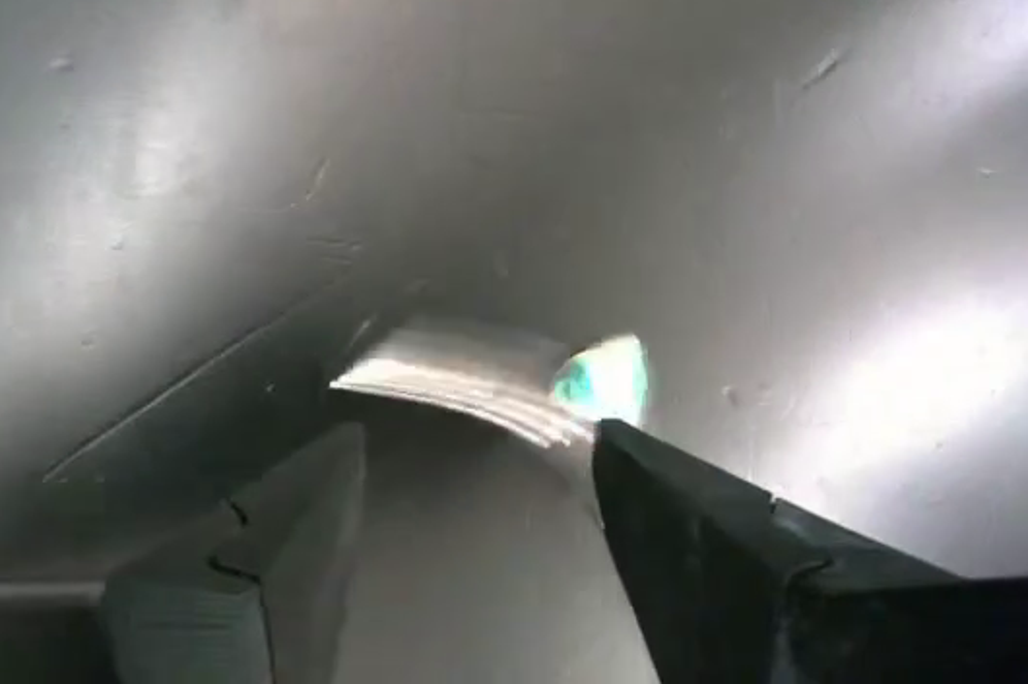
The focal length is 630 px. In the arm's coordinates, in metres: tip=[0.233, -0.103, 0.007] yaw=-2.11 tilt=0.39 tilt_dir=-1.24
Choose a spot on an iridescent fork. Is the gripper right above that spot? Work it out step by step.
Iridescent fork: pixel (472, 382)
Going straight down, the gripper lands at: (461, 439)
Offset right in the image ≈ 0.002 m
Offset up in the image ≈ 0.010 m
Image right, in the arm's axes = (cos(yaw), sin(yaw)) = (cos(-2.11), sin(-2.11)) = (-0.513, -0.858)
Image up, in the arm's axes = (-sin(yaw), cos(yaw)) = (0.858, -0.513)
Move = offset right × image right + offset up × image up = 0.002 × (-0.513, -0.858) + 0.010 × (0.858, -0.513) = (0.008, -0.007) m
Goal = tip + move = (0.233, -0.103) + (0.008, -0.007) = (0.241, -0.110) m
Length of the move = √(0.008² + (-0.007)²) = 0.011 m
Lined up (within 0.02 m)? 0.011 < 0.02, so yes
